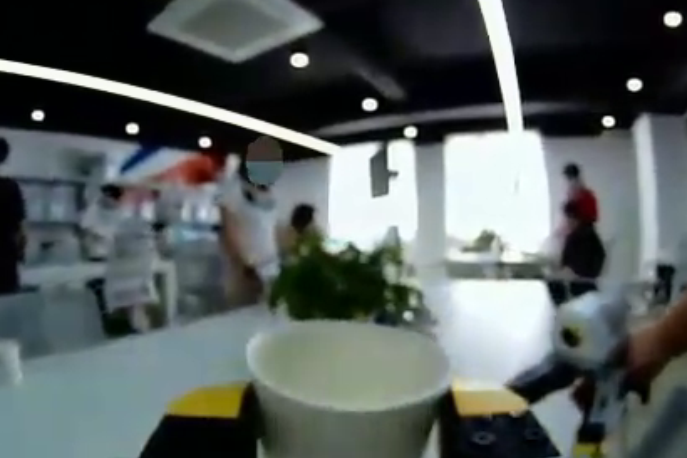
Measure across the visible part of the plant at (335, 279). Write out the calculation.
Real span ≈ 33.2 cm
Opposite edges: (276, 276), (412, 284)
Span in pixels = √((412 - 276)² + (284 - 276)²) = 136 px
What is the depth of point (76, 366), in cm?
66.5
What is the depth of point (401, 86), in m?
3.991
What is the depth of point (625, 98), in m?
3.089
